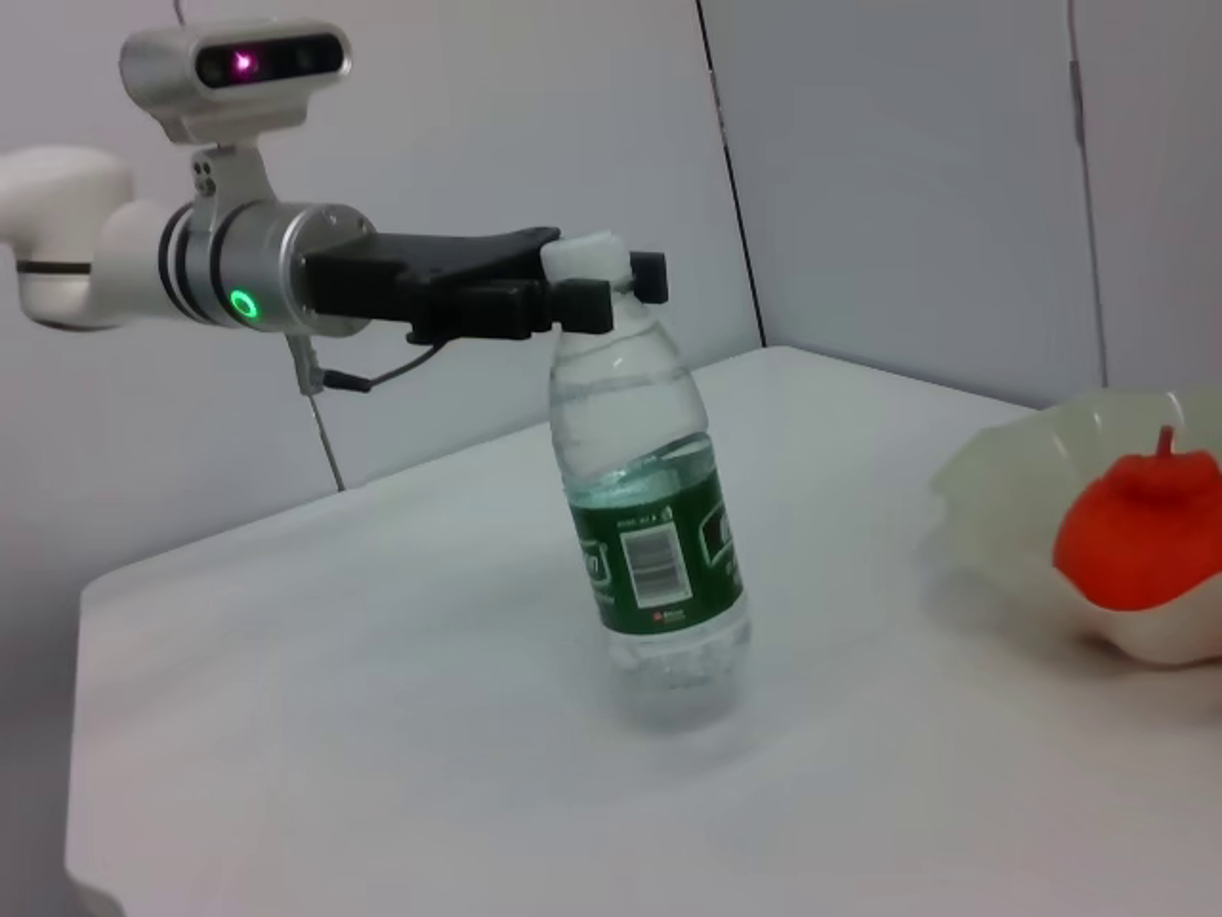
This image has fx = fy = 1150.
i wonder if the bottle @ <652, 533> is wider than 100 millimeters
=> No.
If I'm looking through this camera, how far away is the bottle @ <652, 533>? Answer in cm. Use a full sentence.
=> The estimated depth of the bottle @ <652, 533> from the camera is 44.7 centimeters.
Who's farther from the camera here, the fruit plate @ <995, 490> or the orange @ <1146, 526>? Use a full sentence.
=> Of the fruit plate @ <995, 490> and the orange @ <1146, 526>, the more remote from the camera is the fruit plate.
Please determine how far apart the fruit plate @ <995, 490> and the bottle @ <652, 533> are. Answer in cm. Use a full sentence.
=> The direct distance between the fruit plate @ <995, 490> and the bottle @ <652, 533> works out to 20.4 centimeters.
